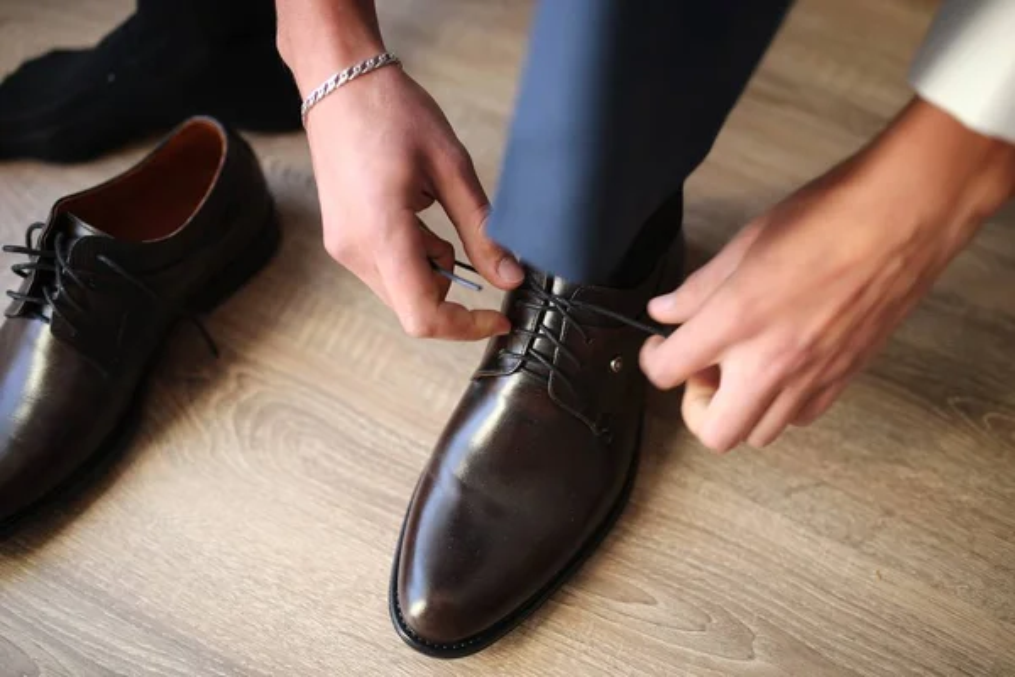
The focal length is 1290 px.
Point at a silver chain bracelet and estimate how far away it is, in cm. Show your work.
Pixel: (345, 78)
Opposite edges: (300, 109), (393, 55)
Apparent span = sqrt((393 - 300)^2 + (109 - 55)^2) = 108 px
True span: about 6.2 cm
Depth = focal length * true span / apparent span = 1290 * 6.2 / 108 = 74.1 cm
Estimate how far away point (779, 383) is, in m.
0.69
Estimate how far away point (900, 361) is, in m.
0.93
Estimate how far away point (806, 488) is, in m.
0.88
